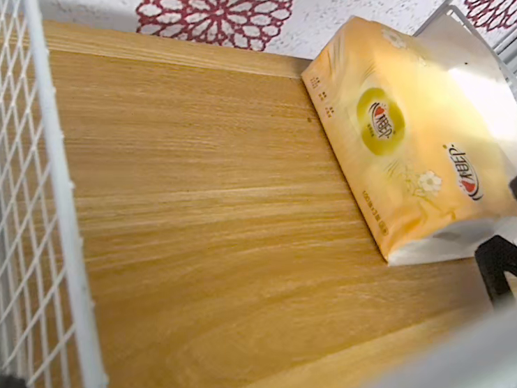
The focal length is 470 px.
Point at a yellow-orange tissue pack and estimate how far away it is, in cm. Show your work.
Location: (426, 169)
Edge pixels: (343, 169), (474, 107)
Size in the image = √((474 - 343)² + (169 - 107)²) = 145 px
Real size ≈ 7.5 cm
Distance from the camera = focal length × real size / size in the image = 470 × 7.5 / 145 = 24.3 cm
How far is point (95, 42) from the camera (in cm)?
23.2
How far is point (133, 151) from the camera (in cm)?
20.4
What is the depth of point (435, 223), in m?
0.217
